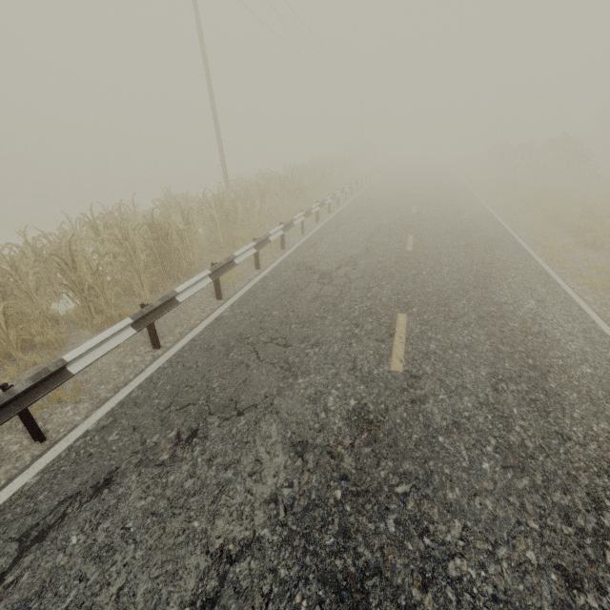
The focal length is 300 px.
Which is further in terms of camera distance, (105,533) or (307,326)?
(307,326)

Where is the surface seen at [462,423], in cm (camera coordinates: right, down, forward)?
(189, 142, 365)

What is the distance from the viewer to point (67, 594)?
2.34m

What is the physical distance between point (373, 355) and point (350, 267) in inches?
152

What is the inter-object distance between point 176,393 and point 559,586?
4.29 m

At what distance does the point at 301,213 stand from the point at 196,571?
10.1 m

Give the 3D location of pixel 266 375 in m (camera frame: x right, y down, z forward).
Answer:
(-0.57, 1.03, 4.48)

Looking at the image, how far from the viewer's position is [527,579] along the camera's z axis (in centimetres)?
236

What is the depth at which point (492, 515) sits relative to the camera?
2.76m

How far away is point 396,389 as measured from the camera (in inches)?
163

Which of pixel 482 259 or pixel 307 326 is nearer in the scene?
pixel 307 326

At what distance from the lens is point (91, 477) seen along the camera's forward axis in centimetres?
319

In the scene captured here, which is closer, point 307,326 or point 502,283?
point 307,326

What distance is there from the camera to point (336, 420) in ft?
12.1

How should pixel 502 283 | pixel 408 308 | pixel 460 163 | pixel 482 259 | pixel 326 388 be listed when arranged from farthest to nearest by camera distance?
pixel 460 163
pixel 482 259
pixel 502 283
pixel 408 308
pixel 326 388

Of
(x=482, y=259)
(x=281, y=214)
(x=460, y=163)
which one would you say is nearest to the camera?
(x=482, y=259)

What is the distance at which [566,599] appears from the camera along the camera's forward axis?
2.25 metres

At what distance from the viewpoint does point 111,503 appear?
115 inches

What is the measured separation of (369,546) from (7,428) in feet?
15.4

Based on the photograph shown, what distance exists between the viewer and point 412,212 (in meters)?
14.3

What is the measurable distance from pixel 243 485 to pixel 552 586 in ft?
8.58

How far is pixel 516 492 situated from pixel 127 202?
2608cm
